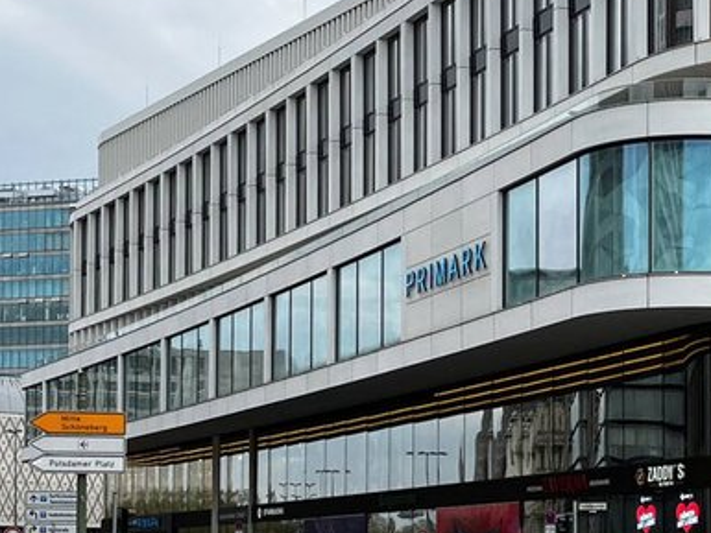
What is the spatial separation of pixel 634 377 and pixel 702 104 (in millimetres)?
10661

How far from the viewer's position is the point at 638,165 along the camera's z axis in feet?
195

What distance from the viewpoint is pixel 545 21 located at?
74.8m

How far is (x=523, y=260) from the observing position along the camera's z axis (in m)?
64.7

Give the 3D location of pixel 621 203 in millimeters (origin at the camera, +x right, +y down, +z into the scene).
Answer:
(7168, -1693, 59805)

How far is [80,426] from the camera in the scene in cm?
4541

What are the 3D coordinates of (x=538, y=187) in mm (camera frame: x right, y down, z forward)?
(5257, -2288, 64015)

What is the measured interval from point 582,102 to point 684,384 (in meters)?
9.54

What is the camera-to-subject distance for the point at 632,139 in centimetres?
5948

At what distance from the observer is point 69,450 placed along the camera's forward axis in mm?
44872

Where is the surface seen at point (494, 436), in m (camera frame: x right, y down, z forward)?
(4.70, 5.77, 75.65)

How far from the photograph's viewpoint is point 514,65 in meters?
77.1

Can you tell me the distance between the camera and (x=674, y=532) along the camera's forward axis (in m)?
63.7

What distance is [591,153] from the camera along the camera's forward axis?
2397 inches

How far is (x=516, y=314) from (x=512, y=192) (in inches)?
148

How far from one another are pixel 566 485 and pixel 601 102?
48.9 feet

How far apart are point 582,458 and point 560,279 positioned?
355 inches
